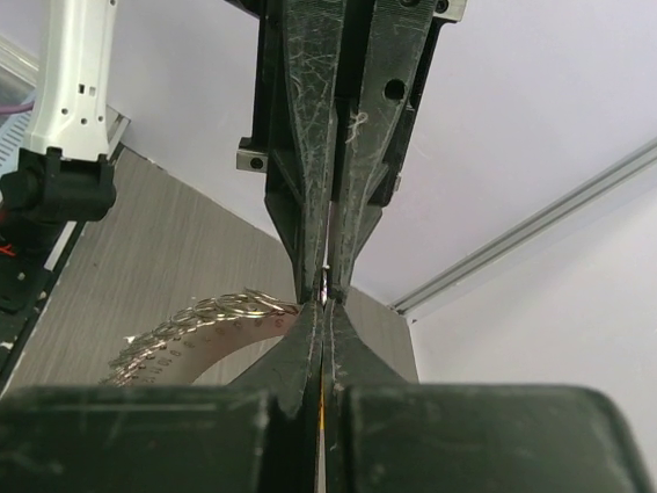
Next: depth of the spot at (584, 172) minus depth of the spot at (270, 34).
Options: 131.3 centimetres | 69.0 centimetres | 249.7 centimetres | 36.3 centimetres
=> 69.0 centimetres
Next: depth of the spot at (247, 135) minus depth of the spot at (21, 352).
Options: 46.4 centimetres | 32.4 centimetres | 66.5 centimetres
=> 32.4 centimetres
Next: depth of the spot at (575, 87) minus depth of the spot at (516, 478).
Options: 33.4 centimetres | 71.9 centimetres
=> 71.9 centimetres
The spot at (21, 352) to the spot at (575, 87), how far?
Options: 186.5 centimetres | 85.9 centimetres
=> 85.9 centimetres
How far from the camera would you say the spot at (641, 234) is?
Options: 38.8 centimetres | 78.2 centimetres
=> 78.2 centimetres
Distance of the spot at (641, 234) relative to the spot at (247, 135)?
Options: 33.7 centimetres | 70.2 centimetres
=> 70.2 centimetres
Can you measure the spot at (584, 172) to the spot at (270, 34)?
Options: 55.0 centimetres | 86.2 centimetres
=> 86.2 centimetres
